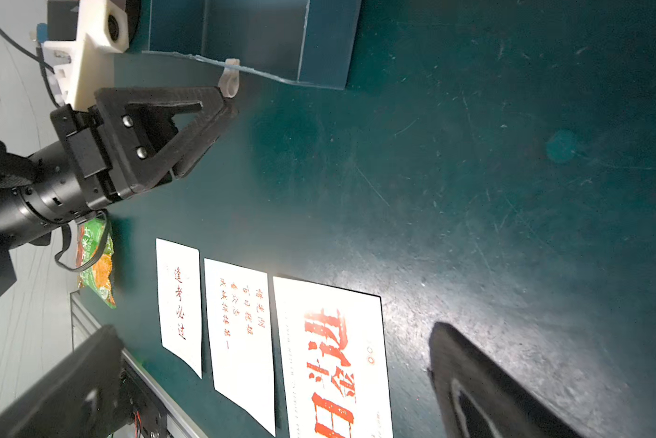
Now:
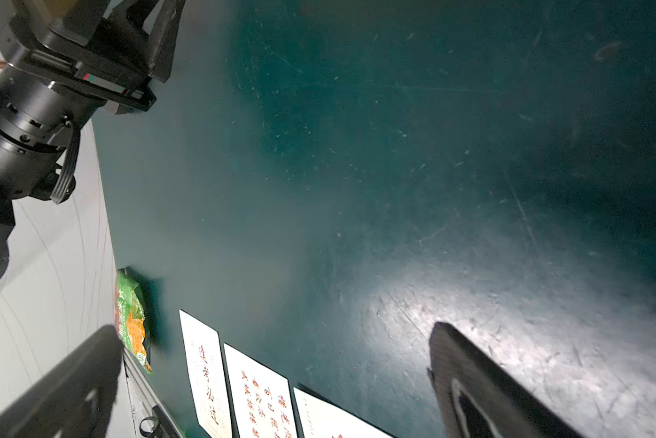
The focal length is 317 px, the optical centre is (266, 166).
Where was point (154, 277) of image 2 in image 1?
[128, 216]
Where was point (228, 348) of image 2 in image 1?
[208, 262]
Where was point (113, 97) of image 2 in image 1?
moved
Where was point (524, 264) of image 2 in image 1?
[462, 141]
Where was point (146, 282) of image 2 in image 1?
[119, 221]
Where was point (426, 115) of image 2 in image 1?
[409, 44]
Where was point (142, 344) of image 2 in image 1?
[107, 278]
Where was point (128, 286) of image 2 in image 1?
[98, 225]
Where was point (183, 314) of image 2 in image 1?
[160, 242]
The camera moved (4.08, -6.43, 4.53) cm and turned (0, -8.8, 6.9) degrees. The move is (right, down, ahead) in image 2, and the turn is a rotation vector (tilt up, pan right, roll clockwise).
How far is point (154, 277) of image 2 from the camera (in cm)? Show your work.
Same point in image 1: (128, 216)
Lens distortion: small, but non-square pixels can throw off triangulation
Depth by eye ≈ 46.4 cm
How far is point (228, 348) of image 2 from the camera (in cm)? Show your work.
Same point in image 1: (208, 262)
Lens distortion: small, but non-square pixels can throw off triangulation
Depth by eye ≈ 31.4 cm
